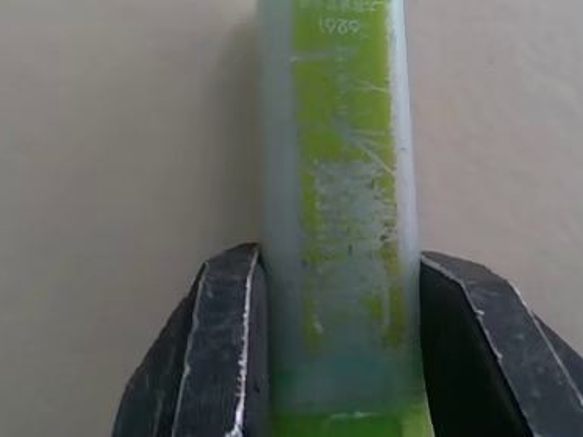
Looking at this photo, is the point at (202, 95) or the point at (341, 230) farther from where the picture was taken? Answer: point at (202, 95)
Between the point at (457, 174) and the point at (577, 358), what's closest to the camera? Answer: point at (577, 358)
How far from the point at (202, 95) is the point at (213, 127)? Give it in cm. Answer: 0.7
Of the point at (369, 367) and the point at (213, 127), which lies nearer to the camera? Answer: point at (369, 367)
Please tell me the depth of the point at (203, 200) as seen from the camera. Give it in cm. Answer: 11.0
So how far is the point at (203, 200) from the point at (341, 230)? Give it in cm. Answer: 3.1
